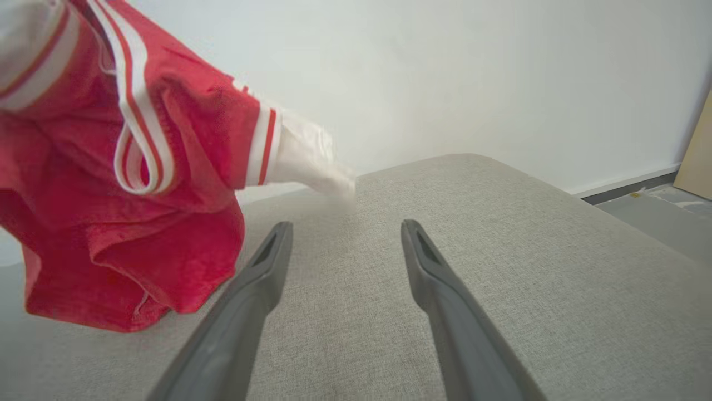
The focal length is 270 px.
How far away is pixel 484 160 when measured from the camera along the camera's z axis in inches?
17.97

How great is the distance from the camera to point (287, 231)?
10.3cm

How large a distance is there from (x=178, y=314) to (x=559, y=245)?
0.354 m

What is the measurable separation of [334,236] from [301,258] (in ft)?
0.151

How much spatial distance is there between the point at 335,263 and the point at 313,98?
40.7 cm

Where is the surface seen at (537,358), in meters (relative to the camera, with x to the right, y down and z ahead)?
(0.115, 0.087, 0.169)

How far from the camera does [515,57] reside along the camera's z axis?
1.861ft

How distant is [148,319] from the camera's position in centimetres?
23.2

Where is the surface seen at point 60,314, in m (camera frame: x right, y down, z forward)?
(-0.223, 0.070, 0.191)

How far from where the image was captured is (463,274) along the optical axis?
23.6 cm

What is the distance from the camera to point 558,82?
60.1cm

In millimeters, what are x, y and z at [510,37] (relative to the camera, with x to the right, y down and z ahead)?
(320, -384, 548)

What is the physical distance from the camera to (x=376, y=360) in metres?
0.186

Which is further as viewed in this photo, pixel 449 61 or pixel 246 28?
pixel 449 61

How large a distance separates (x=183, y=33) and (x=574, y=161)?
927 millimetres

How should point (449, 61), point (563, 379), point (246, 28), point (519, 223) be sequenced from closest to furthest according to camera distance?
point (563, 379)
point (519, 223)
point (246, 28)
point (449, 61)

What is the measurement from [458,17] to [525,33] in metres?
0.157

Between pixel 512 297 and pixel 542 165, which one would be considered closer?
pixel 512 297

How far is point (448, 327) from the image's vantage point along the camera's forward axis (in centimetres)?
6.9

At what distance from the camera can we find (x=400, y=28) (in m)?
0.514

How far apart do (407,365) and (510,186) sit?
28.8cm

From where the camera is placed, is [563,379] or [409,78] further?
[409,78]

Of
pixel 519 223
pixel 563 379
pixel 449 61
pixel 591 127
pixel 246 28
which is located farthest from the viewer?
pixel 591 127
